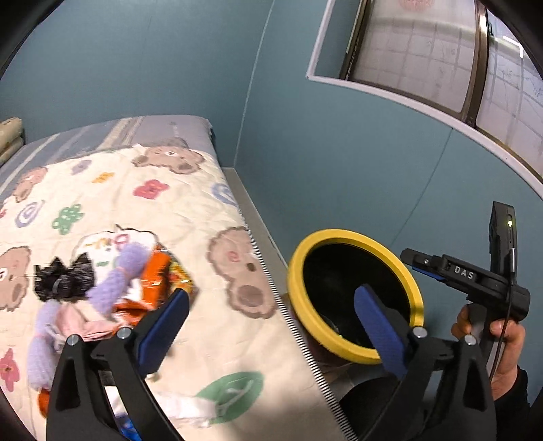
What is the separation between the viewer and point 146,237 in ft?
1.063

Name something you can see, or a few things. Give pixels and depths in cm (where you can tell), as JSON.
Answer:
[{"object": "orange snack wrapper", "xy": [160, 271], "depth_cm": 22.6}, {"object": "black crumpled wrapper", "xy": [64, 278]}, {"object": "window", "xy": [424, 51]}, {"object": "grey mattress", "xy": [163, 127], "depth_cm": 95.2}, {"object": "bear-print quilt", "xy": [190, 210], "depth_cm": 40.0}]

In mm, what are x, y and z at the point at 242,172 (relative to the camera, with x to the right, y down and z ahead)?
(-225, -456, 1595)

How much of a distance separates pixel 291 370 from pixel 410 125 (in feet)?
1.875

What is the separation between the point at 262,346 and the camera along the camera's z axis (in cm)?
23.1

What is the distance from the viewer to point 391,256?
1.289ft

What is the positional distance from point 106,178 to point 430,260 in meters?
0.676

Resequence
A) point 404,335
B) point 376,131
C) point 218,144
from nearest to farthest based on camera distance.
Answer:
point 404,335 → point 376,131 → point 218,144

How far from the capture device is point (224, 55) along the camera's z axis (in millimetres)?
1092

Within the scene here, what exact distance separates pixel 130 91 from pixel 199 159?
120.6 centimetres

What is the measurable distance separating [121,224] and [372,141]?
2.172ft

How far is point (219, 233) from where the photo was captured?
0.371 meters

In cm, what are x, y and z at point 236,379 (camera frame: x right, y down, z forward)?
(-3.9, 17.0, 19.2)

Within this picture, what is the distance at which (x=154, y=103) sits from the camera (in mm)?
1155

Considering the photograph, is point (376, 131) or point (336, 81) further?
point (336, 81)

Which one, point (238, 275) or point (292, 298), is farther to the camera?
point (238, 275)

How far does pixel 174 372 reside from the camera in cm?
18.0

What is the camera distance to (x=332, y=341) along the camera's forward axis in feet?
0.749
